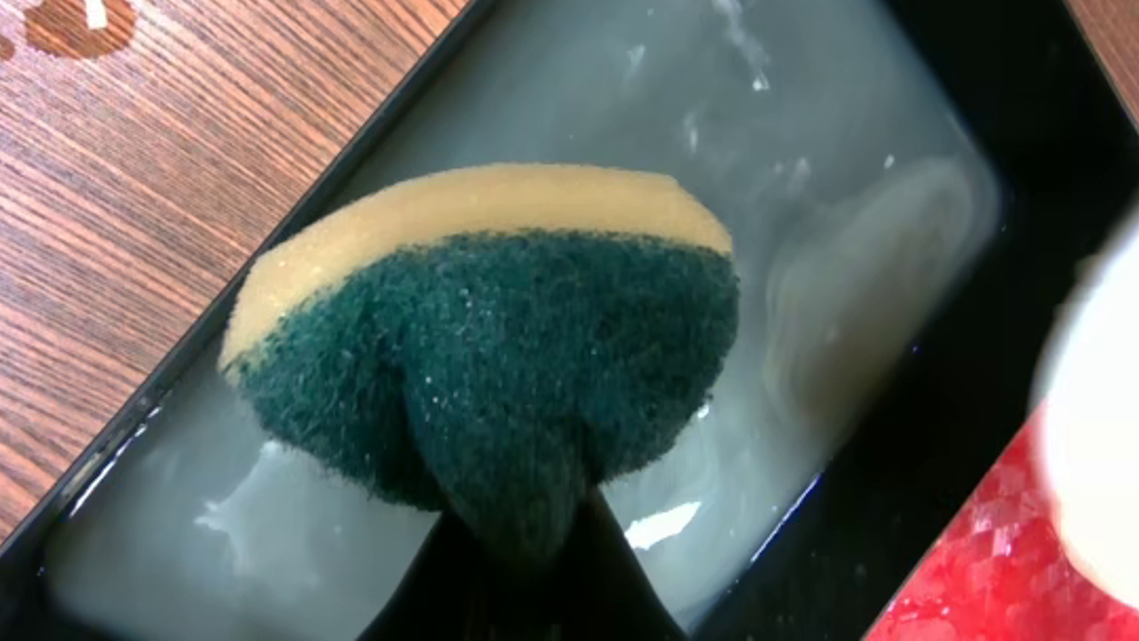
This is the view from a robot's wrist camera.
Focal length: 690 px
Does the sponge surpass 0.1 metres in width?
No.

Can you tell how far the sponge is from the camera?
0.072 metres.

